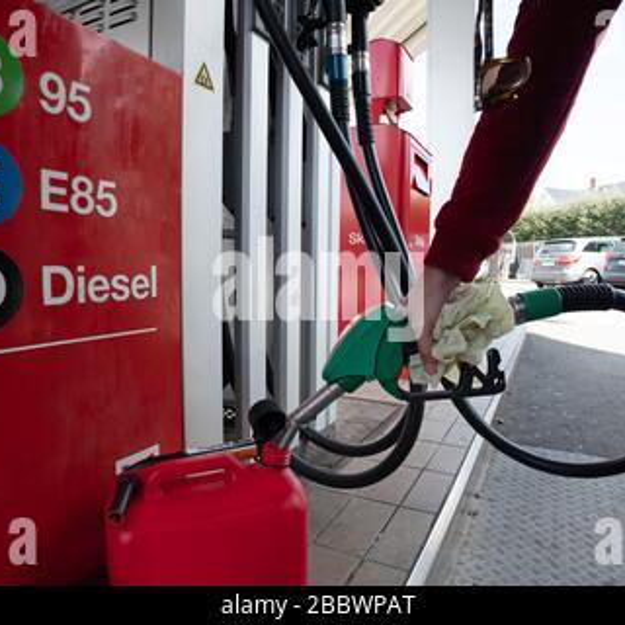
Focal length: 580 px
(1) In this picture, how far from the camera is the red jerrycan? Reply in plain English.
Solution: The red jerrycan sits about 29.9 in away.
